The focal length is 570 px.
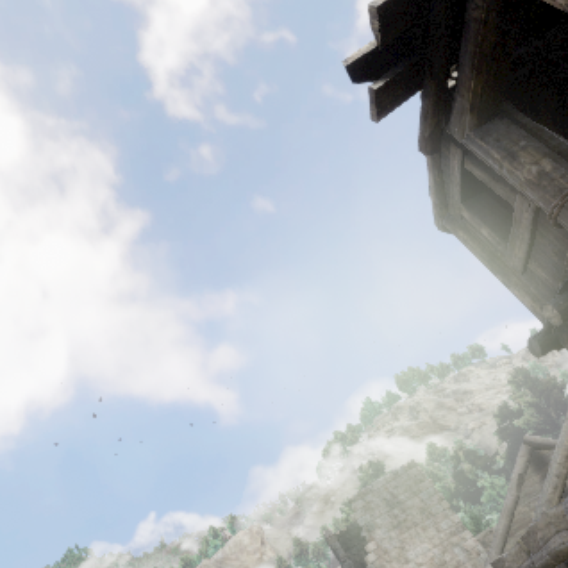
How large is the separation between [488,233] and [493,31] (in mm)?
3079

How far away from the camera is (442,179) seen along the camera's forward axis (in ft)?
30.8

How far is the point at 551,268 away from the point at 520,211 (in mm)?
874

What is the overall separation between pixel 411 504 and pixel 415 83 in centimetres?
2699

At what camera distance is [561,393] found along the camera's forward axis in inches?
2417

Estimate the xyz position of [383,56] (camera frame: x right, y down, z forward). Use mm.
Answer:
(1117, -2715, 7386)

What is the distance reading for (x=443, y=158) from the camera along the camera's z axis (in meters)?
9.05

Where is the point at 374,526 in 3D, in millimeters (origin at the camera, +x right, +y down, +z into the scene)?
(4430, 12613, 29640)

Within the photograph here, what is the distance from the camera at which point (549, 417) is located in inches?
2465

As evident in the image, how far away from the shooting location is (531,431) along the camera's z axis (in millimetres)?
60981

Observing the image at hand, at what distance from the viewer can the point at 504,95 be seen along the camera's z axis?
8267 mm

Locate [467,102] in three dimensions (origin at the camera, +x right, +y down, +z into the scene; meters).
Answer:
(2.12, -2.14, 7.46)

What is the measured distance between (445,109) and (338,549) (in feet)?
100

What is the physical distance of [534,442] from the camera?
2341cm

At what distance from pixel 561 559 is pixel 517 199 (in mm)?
7753

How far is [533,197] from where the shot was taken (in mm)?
7283

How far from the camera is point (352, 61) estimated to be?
23.9ft

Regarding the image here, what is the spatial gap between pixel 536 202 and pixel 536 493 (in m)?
19.2
